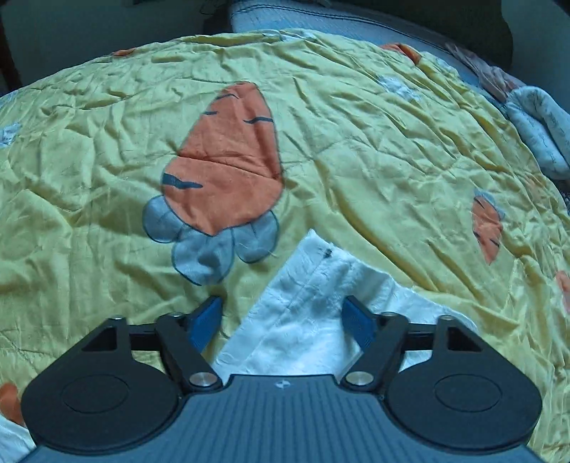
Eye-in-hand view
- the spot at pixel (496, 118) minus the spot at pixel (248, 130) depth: 121 mm.
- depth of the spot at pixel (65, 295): 128 mm.
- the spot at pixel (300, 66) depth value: 289 mm.
